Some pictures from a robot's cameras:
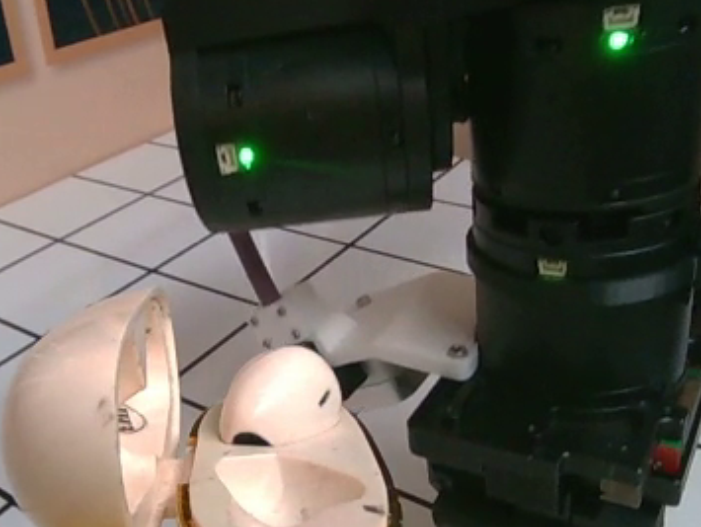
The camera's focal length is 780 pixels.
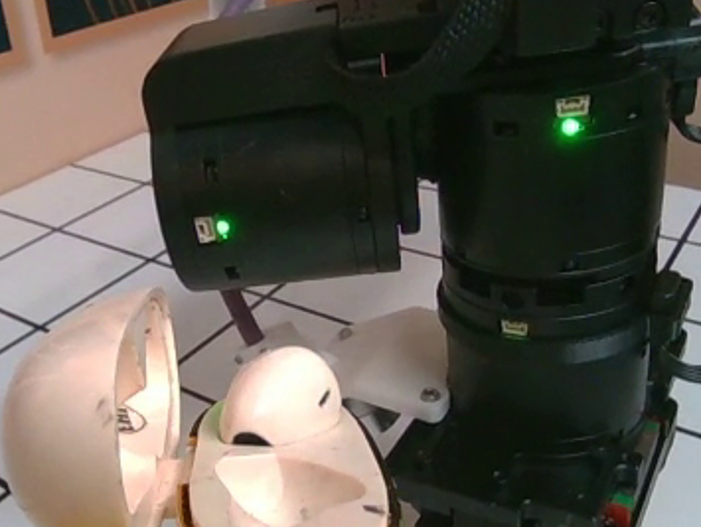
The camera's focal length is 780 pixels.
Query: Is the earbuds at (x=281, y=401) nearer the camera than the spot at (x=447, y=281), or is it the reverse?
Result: The earbuds at (x=281, y=401).
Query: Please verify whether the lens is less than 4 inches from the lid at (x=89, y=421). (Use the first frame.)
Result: Yes.
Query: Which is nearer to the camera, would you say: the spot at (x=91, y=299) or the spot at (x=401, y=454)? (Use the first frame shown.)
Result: The spot at (x=401, y=454).
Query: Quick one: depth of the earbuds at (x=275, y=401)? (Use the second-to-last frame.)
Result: 3.7 inches.
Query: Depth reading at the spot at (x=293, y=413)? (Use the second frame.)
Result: 3.6 inches.
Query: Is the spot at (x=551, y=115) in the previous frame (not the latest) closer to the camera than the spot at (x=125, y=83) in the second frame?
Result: Yes.
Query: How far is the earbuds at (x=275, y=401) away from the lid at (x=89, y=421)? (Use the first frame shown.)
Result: 1.3 inches.
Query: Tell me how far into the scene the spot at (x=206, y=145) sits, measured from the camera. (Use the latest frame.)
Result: 7.4 inches.
